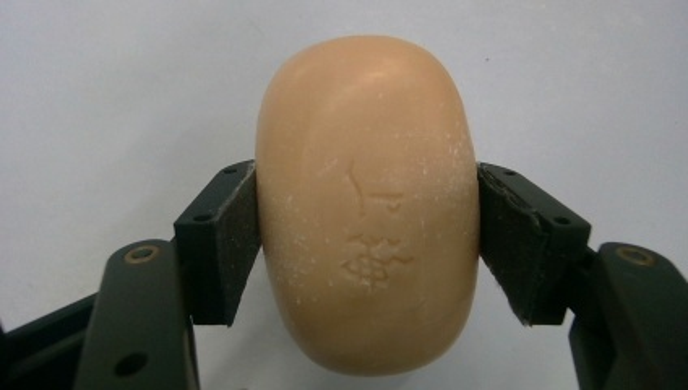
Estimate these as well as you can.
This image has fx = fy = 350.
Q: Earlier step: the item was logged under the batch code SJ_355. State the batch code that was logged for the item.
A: The batch code logged was SJ_355.
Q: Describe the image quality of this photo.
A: Slightly soft and grainy.
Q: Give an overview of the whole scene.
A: A smooth, rounded tan bar that looks like soap, with characters pressed into its face, sits between two dark gripper jaws. The background is a plain, pale grey surface with nothing else on it.
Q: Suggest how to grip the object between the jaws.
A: Hold it gently but firmly by its sides.
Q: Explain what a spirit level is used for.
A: A spirit level is used to check whether a surface is perfectly horizontal or vertical.
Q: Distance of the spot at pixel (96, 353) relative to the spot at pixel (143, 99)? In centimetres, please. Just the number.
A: 12.9
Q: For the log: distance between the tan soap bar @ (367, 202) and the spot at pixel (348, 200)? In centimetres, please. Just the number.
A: 0.4
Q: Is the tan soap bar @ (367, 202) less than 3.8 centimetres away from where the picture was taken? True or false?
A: false
